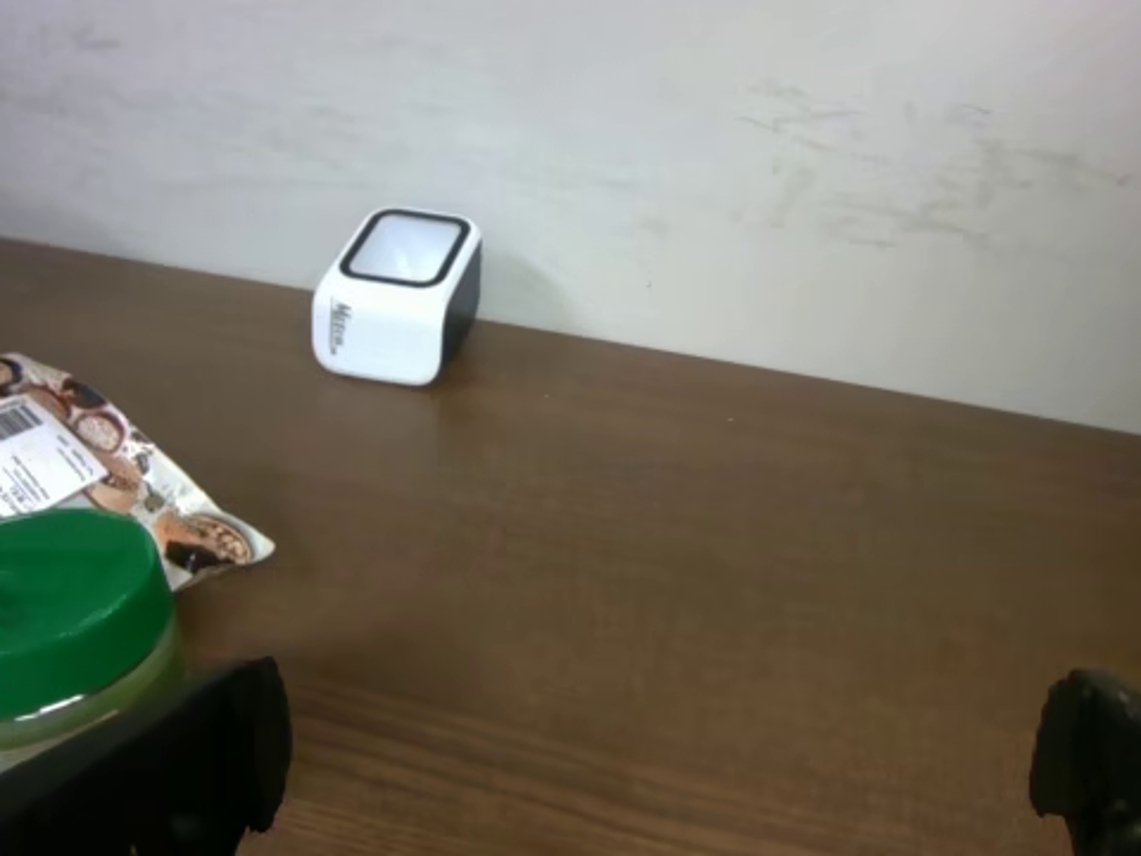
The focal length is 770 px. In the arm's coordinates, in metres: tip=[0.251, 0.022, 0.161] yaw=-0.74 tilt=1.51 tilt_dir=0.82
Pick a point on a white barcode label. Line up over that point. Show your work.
White barcode label: at (17, 452)
Where the gripper would land: below the image
Offset right in the image ≈ -0.269 m
Offset up in the image ≈ 0.222 m
Image right, in the arm's axes = (cos(yaw), sin(yaw)) = (cos(-0.74), sin(-0.74)) = (0.738, -0.674)
Image up, in the arm's axes = (-sin(yaw), cos(yaw)) = (0.674, 0.738)
Move = offset right * image right + offset up * image up = -0.269 * (0.738, -0.674) + 0.222 * (0.674, 0.738) = (-0.049, 0.345) m
Goal = tip + move = (0.251, 0.022) + (-0.049, 0.345) = (0.202, 0.367) m
Length of the move = sqrt((-0.049)^2 + 0.345^2) = 0.348 m
Lined up already (within 0.02 m)? 0.348 >= 0.02, so no
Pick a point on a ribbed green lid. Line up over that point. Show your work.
Ribbed green lid: at (36, 598)
Where the gripper would land: below the image
Offset right in the image ≈ -0.167 m
Offset up in the image ≈ 0.100 m
Image right, in the arm's axes = (cos(yaw), sin(yaw)) = (cos(-0.74), sin(-0.74)) = (0.738, -0.674)
Image up, in the arm's axes = (-sin(yaw), cos(yaw)) = (0.674, 0.738)
Move = offset right * image right + offset up * image up = -0.167 * (0.738, -0.674) + 0.100 * (0.674, 0.738) = (-0.056, 0.186) m
Goal = tip + move = (0.251, 0.022) + (-0.056, 0.186) = (0.195, 0.208) m
Length of the move = sqrt((-0.056)^2 + 0.186^2) = 0.194 m
Lined up already (within 0.02 m)? 0.194 >= 0.02, so no
